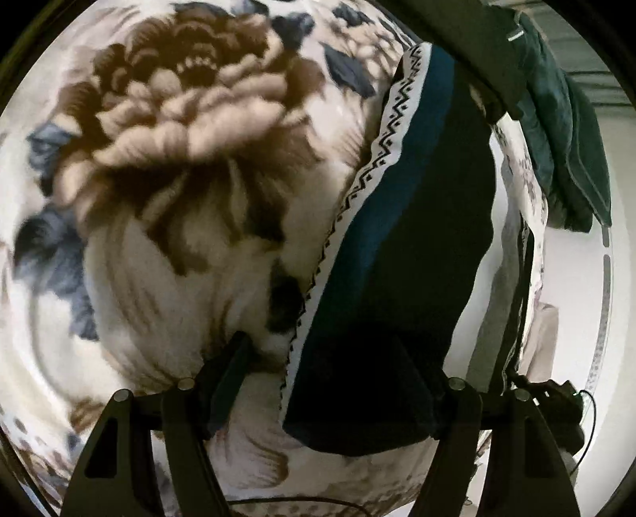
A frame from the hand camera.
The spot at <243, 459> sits 0.10 m from the camera.
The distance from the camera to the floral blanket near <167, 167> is 0.08 m.
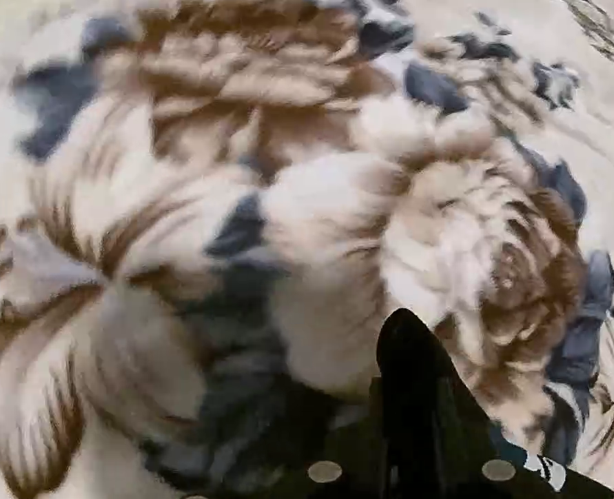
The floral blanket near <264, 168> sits 0.17 m from the camera.
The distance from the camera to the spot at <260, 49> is 0.20 m.
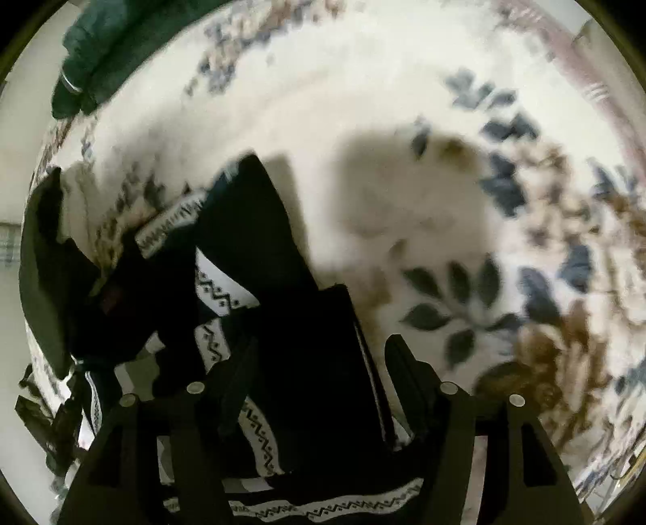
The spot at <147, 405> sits 0.06 m from the camera.
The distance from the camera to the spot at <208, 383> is 0.07 m.
